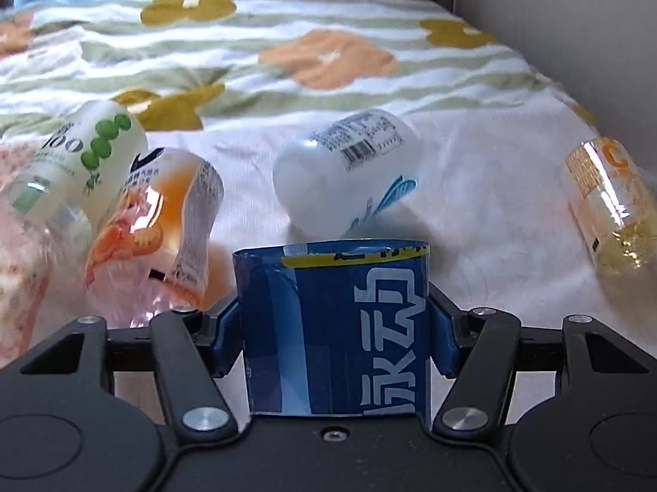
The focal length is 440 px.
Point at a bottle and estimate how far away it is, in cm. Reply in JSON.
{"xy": [332, 178], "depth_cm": 22.4}
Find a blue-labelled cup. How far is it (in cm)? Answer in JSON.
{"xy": [332, 317], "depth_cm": 10.7}
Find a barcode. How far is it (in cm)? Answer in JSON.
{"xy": [362, 149], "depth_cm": 23.8}
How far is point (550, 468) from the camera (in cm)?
4.6
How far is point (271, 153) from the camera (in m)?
0.319
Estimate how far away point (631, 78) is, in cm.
76.5
